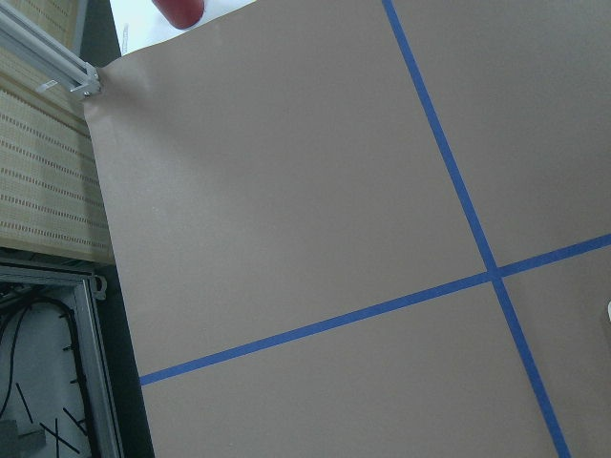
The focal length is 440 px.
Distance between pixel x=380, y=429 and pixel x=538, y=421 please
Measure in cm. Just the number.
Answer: 14.4
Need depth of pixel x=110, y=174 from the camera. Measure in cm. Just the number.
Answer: 54.8
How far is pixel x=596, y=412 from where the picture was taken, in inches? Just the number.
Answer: 15.5
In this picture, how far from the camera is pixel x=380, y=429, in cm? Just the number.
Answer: 43.1
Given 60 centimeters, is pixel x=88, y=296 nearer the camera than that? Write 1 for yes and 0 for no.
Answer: 0
